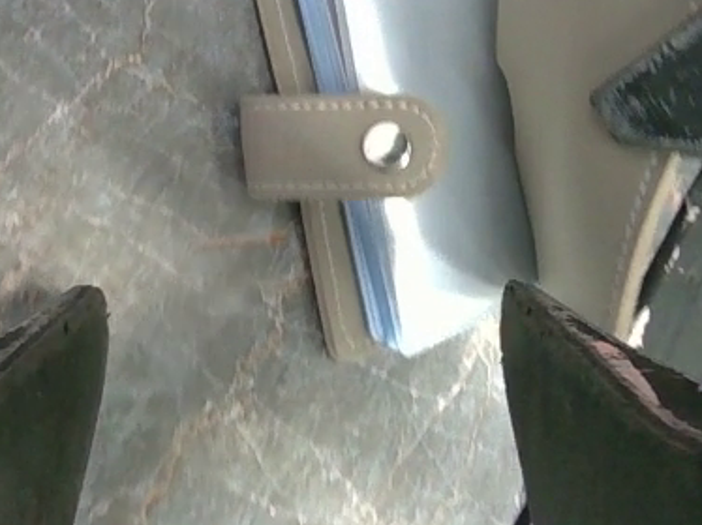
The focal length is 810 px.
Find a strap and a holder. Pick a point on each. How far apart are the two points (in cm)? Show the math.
Strap: pixel (310, 145), depth: about 16.7 cm
Holder: pixel (442, 51), depth: about 19.2 cm
Offset in the image plane: about 3.9 cm
Depth offset = 19.2 - 16.7 = 2.5 cm
Total distance = sqrt(offset in the image plane^2 + depth offset^2) = sqrt(3.9^2 + 2.5^2) = 4.6 cm
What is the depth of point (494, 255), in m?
0.197
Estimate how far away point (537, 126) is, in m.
0.179
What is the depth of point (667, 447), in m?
0.078
